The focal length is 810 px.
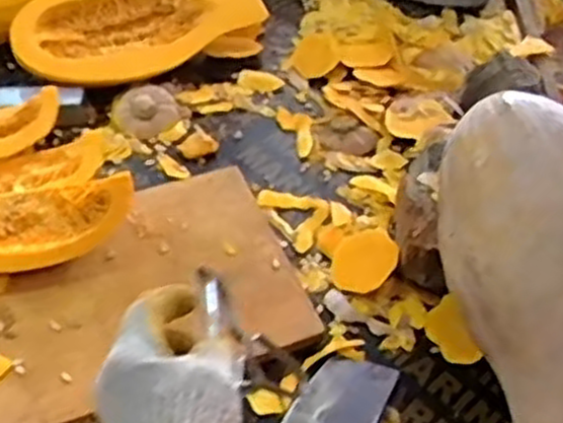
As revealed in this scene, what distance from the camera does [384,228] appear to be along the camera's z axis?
977 mm

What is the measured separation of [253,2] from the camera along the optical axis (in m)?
1.186

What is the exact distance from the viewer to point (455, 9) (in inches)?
51.59

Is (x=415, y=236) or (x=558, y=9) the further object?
(x=558, y=9)

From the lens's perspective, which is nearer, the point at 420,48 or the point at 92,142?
the point at 92,142

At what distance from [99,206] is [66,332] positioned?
0.450 feet

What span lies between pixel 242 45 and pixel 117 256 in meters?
0.476

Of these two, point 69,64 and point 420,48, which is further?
point 420,48

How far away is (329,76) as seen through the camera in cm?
116.6

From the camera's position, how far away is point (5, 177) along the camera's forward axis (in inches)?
39.27

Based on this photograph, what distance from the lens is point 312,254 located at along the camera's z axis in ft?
3.103

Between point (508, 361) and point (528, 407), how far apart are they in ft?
0.140

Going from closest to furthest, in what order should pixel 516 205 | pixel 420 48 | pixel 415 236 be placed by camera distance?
pixel 516 205 → pixel 415 236 → pixel 420 48

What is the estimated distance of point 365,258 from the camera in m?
0.926

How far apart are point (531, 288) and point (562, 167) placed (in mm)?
110

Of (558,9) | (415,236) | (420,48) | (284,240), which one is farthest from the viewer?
(558,9)

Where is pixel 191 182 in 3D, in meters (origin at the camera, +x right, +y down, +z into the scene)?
(-0.109, -0.036, 1.001)

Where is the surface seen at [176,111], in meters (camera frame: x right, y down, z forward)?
(-0.139, -0.134, 1.100)

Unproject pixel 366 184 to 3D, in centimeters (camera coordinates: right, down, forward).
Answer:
(10.8, -3.5, 102.2)

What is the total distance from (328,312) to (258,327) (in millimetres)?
78

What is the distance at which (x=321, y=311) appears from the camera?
0.878m

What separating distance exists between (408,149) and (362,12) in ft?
1.042

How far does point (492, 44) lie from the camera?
4.046ft
